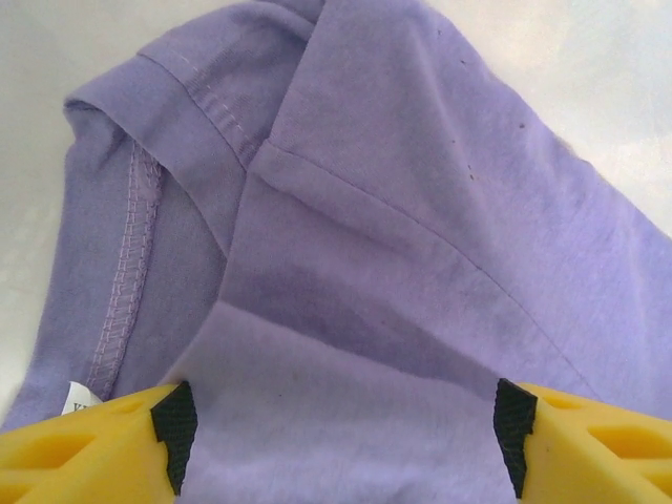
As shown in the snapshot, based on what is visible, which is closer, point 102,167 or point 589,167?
point 102,167

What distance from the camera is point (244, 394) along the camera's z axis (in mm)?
115

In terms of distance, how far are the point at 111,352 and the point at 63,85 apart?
0.236 feet

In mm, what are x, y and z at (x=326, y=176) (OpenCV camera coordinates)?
(-3, -21, 118)

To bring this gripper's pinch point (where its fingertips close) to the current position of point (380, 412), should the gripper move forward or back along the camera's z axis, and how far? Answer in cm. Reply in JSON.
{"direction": "forward", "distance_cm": 3.4}

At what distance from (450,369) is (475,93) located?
0.090 meters

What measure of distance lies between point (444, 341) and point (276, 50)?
0.103 metres

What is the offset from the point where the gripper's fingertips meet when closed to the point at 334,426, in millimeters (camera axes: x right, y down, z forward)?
(-2, 18, 31)

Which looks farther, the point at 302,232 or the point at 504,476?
the point at 504,476

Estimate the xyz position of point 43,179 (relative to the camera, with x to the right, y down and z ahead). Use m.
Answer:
(-0.076, -0.019, 0.106)

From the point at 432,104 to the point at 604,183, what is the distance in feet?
0.270

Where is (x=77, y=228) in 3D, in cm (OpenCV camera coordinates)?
(-6.9, -0.6, 10.8)

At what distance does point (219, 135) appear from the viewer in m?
0.115

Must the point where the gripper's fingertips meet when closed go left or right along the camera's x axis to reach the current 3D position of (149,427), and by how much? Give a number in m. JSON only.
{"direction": "left", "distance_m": 0.036}

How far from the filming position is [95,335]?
0.111 m

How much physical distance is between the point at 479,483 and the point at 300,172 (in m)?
0.124

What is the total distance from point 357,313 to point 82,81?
9.9cm

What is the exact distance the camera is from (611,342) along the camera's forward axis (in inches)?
6.32

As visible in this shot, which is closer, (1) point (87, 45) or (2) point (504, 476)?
(1) point (87, 45)

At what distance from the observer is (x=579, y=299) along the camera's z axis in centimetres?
15.4

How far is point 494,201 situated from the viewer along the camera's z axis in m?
0.137

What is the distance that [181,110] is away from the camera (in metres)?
0.110

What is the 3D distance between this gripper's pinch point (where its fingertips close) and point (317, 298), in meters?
0.036

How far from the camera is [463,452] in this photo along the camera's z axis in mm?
139

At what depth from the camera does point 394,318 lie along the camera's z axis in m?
0.128
